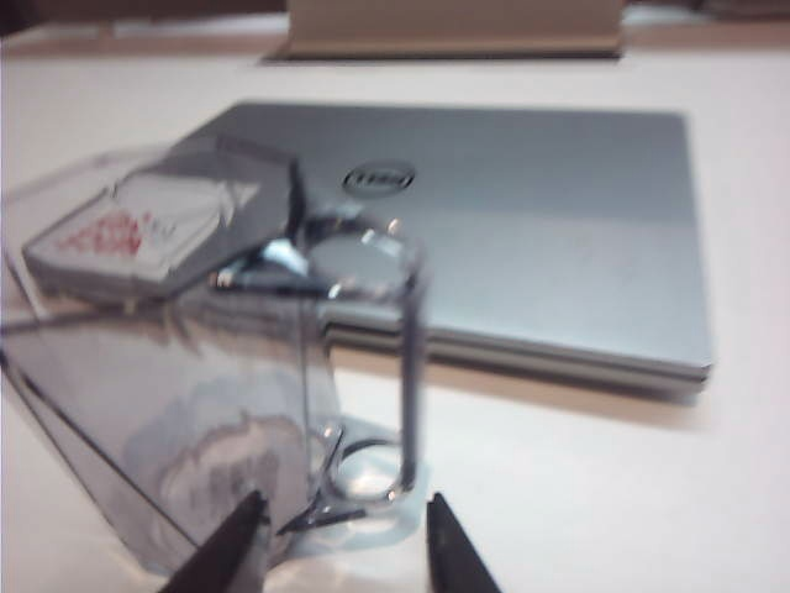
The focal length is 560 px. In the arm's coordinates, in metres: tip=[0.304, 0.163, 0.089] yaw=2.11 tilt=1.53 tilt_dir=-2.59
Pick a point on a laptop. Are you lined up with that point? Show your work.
Laptop: pixel (519, 210)
Spot straight below the gripper: below the image
Gap right in the image ≈ 0.058 m
Gap up in the image ≈ 0.192 m
Image right, in the arm's axes = (cos(yaw), sin(yaw)) = (cos(2.11), sin(2.11)) = (-0.513, 0.858)
Image up, in the arm's axes = (-sin(yaw), cos(yaw)) = (-0.858, -0.513)
Move = gap right · image right + gap up · image up = 0.058 · (-0.513, 0.858) + 0.192 · (-0.858, -0.513) = (-0.194, -0.049) m
Target = tip + move = (0.304, 0.163) + (-0.194, -0.049) = (0.110, 0.114) m
Length of the move = √((-0.194)² + (-0.049)²) = 0.200 m
Lined up (within 0.02 m)? 0.200 ≥ 0.02, so no
